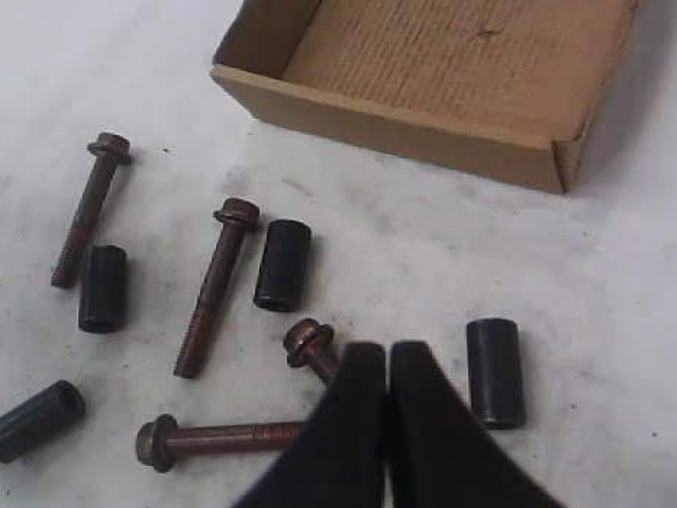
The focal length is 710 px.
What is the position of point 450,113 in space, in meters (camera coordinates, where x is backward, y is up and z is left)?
(-0.294, 0.059, -0.047)

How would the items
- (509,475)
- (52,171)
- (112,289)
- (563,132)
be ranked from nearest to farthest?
(509,475) → (563,132) → (112,289) → (52,171)

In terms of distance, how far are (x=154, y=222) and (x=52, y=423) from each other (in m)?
0.09

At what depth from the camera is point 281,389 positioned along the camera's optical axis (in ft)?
0.90

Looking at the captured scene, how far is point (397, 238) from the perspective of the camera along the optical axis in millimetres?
282

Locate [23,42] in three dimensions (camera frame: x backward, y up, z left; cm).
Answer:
(-41.5, 12.1, 18.0)

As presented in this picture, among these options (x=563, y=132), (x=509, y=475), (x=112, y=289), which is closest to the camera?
(x=509, y=475)

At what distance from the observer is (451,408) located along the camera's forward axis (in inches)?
3.69

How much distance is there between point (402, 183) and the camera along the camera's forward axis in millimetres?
291

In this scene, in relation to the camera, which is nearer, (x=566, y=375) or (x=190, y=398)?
(x=566, y=375)

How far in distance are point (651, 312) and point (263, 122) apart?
0.19 metres

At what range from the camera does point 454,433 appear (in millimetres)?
88

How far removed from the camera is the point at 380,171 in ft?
0.98

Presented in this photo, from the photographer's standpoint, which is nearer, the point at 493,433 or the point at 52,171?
the point at 493,433

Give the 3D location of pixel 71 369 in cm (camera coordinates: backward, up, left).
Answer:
(-31.3, -4.7, 11.1)

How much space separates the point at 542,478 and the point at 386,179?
0.13 m

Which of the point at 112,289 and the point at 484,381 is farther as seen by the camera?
the point at 112,289

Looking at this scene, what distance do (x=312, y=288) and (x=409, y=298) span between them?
4.1 cm

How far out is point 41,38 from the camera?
1.349 ft

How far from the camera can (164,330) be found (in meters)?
0.30

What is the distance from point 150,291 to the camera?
12.39 inches

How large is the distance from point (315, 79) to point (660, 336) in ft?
0.61

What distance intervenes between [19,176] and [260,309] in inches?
6.45
